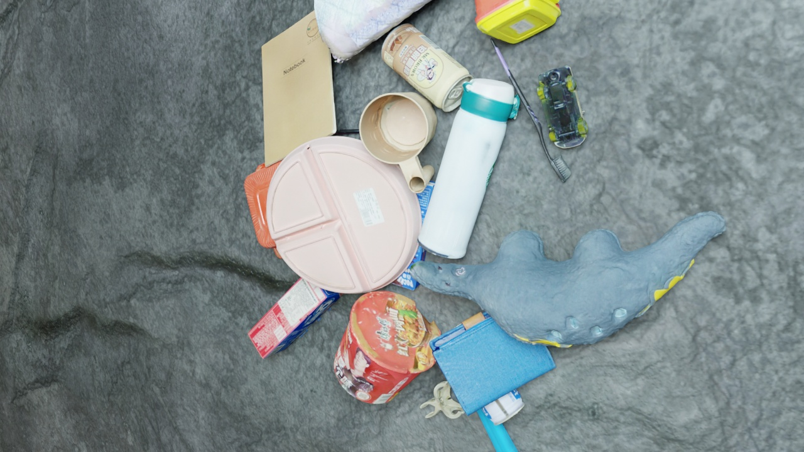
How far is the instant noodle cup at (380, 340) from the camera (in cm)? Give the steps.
Edge pixels: (383, 290), (383, 403)
Actual size across the line of sight ≈ 16.0 cm
Size in the image = 403 - 290 = 113 px
Focal length ≈ 580 px
Depth = focal length * actual size / size in the image = 580 * 16.0 / 113 = 82.1 cm
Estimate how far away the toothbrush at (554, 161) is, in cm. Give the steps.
Edge pixels: (490, 39), (569, 177)
Actual size across the line of sight ≈ 18.6 cm
Size in the image = sqrt((569 - 490)^2 + (177 - 39)^2) = 159 px
Depth = focal length * actual size / size in the image = 580 * 18.6 / 159 = 67.8 cm
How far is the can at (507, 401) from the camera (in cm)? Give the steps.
Edge pixels: (463, 322), (509, 419)
Actual size across the line of sight ≈ 14.5 cm
Size in the image = sqrt((509 - 463)^2 + (419 - 322)^2) = 107 px
Depth = focal length * actual size / size in the image = 580 * 14.5 / 107 = 78.6 cm
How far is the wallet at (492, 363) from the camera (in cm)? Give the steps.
Edge pixels: (455, 394), (545, 345)
Actual size across the line of sight ≈ 13.1 cm
Size in the image = sqrt((545 - 455)^2 + (394 - 345)^2) = 102 px
Depth = focal length * actual size / size in the image = 580 * 13.1 / 102 = 74.5 cm
